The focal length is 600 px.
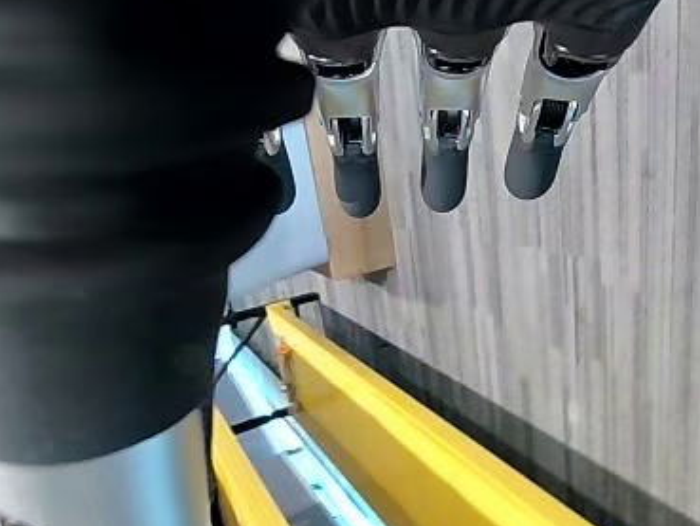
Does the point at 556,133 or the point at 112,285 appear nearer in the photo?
the point at 112,285

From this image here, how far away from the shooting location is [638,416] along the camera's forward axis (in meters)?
0.726

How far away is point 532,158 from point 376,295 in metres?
1.214

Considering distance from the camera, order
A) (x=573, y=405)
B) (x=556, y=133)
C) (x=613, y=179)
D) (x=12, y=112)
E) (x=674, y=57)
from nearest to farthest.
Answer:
(x=12, y=112), (x=556, y=133), (x=674, y=57), (x=613, y=179), (x=573, y=405)

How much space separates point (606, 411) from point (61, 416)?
831 mm

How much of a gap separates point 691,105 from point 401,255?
0.705 m

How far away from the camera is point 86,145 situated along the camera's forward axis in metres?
0.050

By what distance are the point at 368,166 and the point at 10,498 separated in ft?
0.453

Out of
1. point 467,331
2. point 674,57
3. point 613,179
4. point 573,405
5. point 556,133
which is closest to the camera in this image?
point 556,133

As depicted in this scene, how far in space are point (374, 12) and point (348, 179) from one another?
120mm

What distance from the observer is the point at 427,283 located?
45.14 inches

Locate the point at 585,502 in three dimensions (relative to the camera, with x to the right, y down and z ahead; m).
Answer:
(0.356, 0.363, 0.861)

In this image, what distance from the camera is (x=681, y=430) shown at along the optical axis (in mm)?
666

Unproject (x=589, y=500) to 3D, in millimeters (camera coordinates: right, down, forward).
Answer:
(360, 358, 856)

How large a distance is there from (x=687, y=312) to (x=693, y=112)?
0.216m

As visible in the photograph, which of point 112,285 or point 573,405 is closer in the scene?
point 112,285

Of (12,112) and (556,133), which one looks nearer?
(12,112)

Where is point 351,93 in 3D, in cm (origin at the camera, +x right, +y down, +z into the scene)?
(0.1, -4.0, 14.6)

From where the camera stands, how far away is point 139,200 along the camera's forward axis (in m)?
0.054

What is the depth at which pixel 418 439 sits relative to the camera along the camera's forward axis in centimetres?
95.4

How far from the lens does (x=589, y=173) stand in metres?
0.703

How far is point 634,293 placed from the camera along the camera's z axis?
0.688 m

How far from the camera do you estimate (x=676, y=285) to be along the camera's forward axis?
0.630 metres
